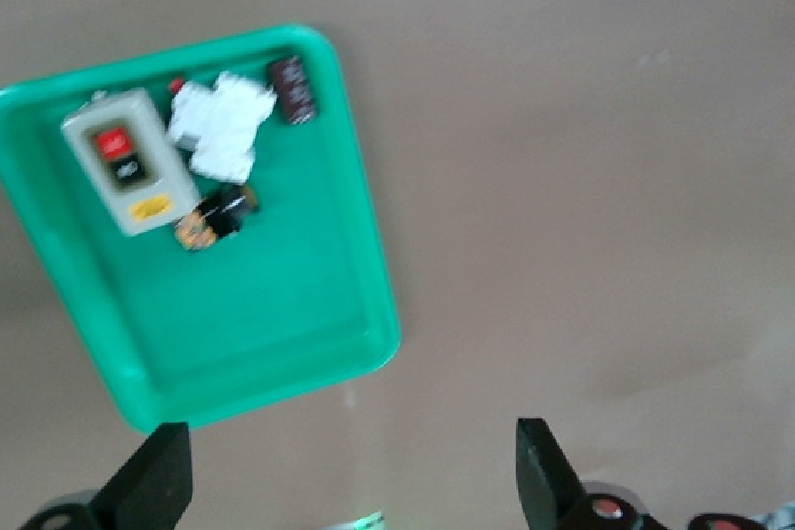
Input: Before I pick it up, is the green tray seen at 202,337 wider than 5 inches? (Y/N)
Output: Y
